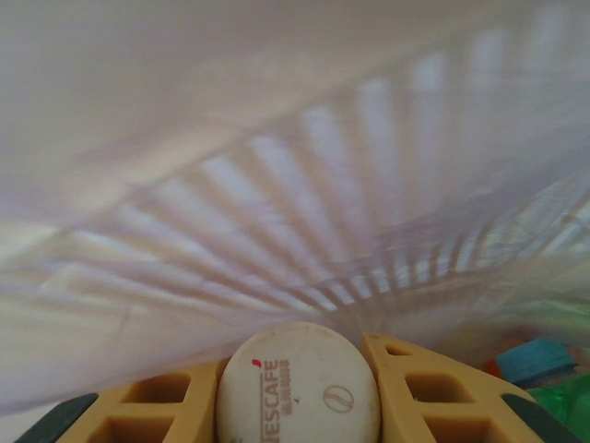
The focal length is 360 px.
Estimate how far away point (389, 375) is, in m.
0.070
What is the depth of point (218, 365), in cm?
7.3
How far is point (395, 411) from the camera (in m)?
0.058
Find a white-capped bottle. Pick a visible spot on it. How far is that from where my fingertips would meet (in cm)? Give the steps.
Where the fingertips would meet: pixel (298, 353), depth ≈ 9.4 cm
White-capped bottle: pixel (299, 396), depth ≈ 6.5 cm
Ahead = object depth - fingertip depth = 6.5 - 9.4 = -2.9 cm
Right of the fingertips ≈ 0.0 cm
Down from the fingertips ≈ -0.3 cm
Total distance = √(ahead² + right² + down²) = √((-2.9)² + 0.0² + (-0.3)²) = 2.9 cm
